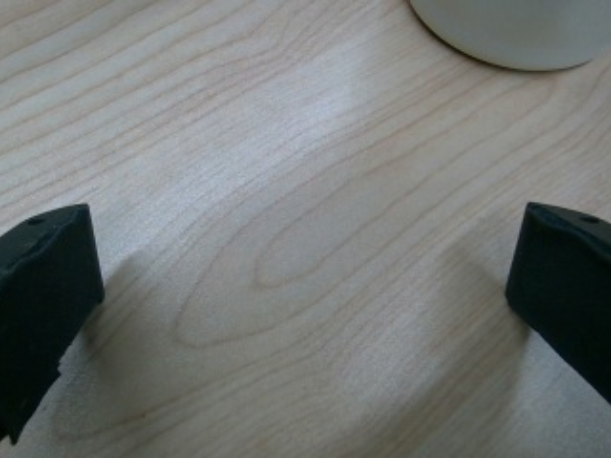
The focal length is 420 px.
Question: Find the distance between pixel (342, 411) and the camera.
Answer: Its depth is about 9 centimeters.

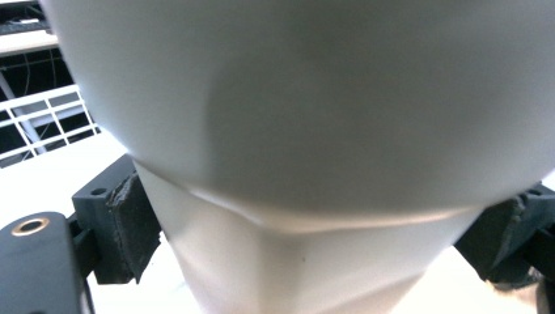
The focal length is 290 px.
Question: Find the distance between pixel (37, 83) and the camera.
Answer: Its depth is about 159 centimeters.

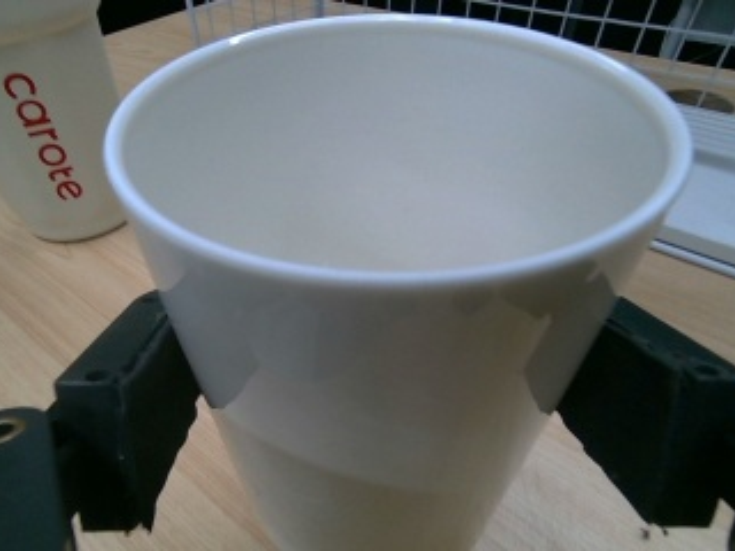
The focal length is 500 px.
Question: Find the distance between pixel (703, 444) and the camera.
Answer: Its depth is about 7 centimeters.

